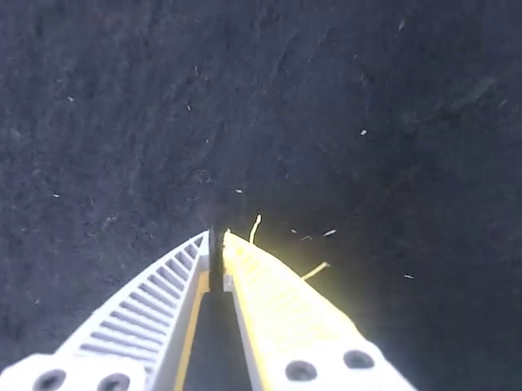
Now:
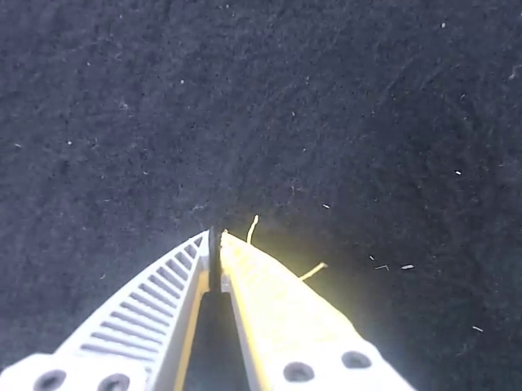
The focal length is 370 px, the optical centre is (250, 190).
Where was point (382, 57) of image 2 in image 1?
[266, 32]
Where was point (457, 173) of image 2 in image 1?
[362, 132]
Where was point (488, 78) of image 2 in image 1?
[377, 31]
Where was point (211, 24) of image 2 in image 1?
[88, 35]
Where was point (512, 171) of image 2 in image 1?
[417, 119]
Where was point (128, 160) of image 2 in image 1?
[36, 186]
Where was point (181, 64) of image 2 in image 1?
[66, 81]
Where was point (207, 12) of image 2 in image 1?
[81, 23]
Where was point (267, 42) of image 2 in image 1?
[148, 41]
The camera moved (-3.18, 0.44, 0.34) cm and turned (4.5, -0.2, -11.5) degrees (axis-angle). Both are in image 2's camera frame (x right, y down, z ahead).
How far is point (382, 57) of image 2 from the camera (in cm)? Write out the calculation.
Match in image 1: (266, 32)
Lens distortion: small
With the camera's turn undone = (266, 32) rotated by (-4.5, 0.2, 11.5) degrees = (294, 71)
Shift in x = 294 − 382 = -88 px
Pixels from centre = 294 − 250 = 44 px
Depth = (focal length × move right − pixels from centre × move ahead) ÷ shift = (370 × (-3.18) − 44 × 0.34) ÷ (-88) = (-1176.6 − 14.96) ÷ (-88) = -1191.56 ÷ (-88) = 13.5 cm
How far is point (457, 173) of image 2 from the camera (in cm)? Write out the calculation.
Match in image 1: (362, 132)
Lens distortion: small
With the camera's turn undone = (362, 132) rotated by (-4.5, 0.2, 11.5) degrees = (369, 185)
Shift in x = 369 − 457 = -88 px
Pixels from centre = 369 − 250 = 119 px
Depth = (focal length × move right − pixels from centre × move ahead) ÷ shift = (370 × (-3.18) − 119 × 0.34) ÷ (-88) = (-1176.6 − 40.46) ÷ (-88) = -1217.06 ÷ (-88) = 13.8 cm
